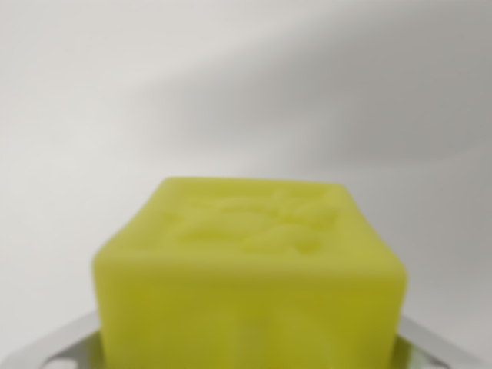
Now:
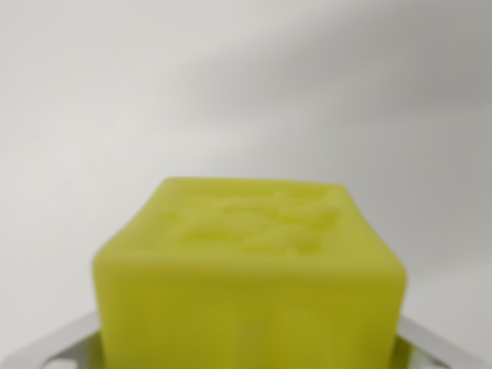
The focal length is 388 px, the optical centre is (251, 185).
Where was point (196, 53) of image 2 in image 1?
[176, 48]
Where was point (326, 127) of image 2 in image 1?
[346, 146]
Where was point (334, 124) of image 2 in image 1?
[357, 142]
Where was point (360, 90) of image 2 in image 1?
[393, 97]
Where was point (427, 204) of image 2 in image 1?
[474, 243]
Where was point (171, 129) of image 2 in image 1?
[146, 148]
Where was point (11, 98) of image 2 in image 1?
out of view
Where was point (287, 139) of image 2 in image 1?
[295, 160]
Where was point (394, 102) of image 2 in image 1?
[437, 113]
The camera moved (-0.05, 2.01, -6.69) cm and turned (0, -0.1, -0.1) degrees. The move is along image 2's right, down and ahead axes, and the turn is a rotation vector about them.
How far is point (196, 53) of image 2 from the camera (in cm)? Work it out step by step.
In image 1: (176, 48)
Lens distortion: small
With the camera's turn undone = (176, 48) rotated by (0, 0.1, 0.1) degrees = (177, 48)
Disparity in x = 177 - 196 = -19 px
Pixels from centre = 177 - 251 = -74 px
Depth = (focal length · move right - pixels from centre · move ahead) / disparity = (388 · (-0.05) - (-74) · (-6.69)) / (-19) = (-19.4 - 495.06) / (-19) = -514.46 / (-19) = 27.1 cm
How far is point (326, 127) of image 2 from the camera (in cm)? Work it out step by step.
In image 1: (346, 146)
Lens distortion: small
With the camera's turn undone = (346, 146) rotated by (0, 0.1, 0.1) degrees = (347, 146)
Disparity in x = 347 - 326 = 21 px
Pixels from centre = 347 - 251 = 96 px
Depth = (focal length · move right - pixels from centre · move ahead) / disparity = (388 · (-0.05) - 96 · (-6.69)) / 21 = (-19.4 - (-642.24)) / 21 = 622.84 / 21 = 29.7 cm
